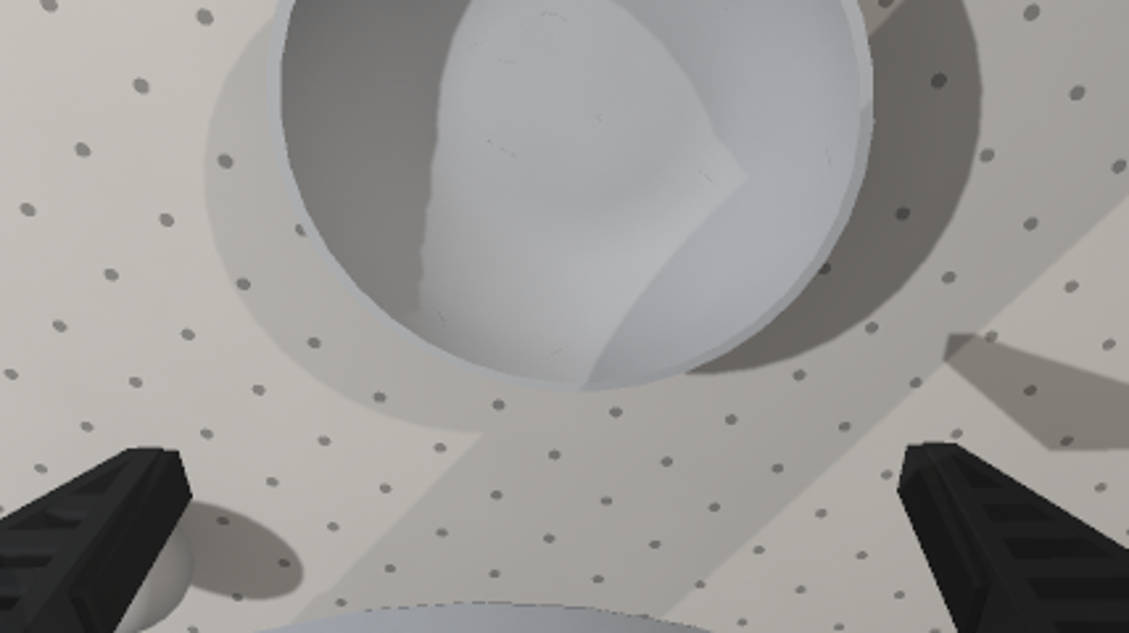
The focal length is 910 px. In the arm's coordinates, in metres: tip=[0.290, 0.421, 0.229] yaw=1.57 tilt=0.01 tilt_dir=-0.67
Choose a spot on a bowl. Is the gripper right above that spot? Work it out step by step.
Bowl: at (571, 93)
Spot straight below the gripper: (573, 138)
Error right in the picture ≈ 0.000 m
Error up in the picture ≈ 0.012 m
Picture right, in the arm's axes = (cos(yaw), sin(yaw)) = (cos(1.57), sin(1.57)) = (0.001, 1.000)
Picture up, in the arm's axes = (-sin(yaw), cos(yaw)) = (-1.000, 0.001)
Move = error right · picture right + error up · picture up = 0.000 · (0.001, 1.000) + 0.012 · (-1.000, 0.001) = (-0.012, 0.000) m
Target = tip + move = (0.290, 0.421) + (-0.012, 0.000) = (0.278, 0.421) m
Length of the move = √((-0.012)² + 0.000²) = 0.012 m
Lined up (within 0.02 m)? 0.012 < 0.02, so yes
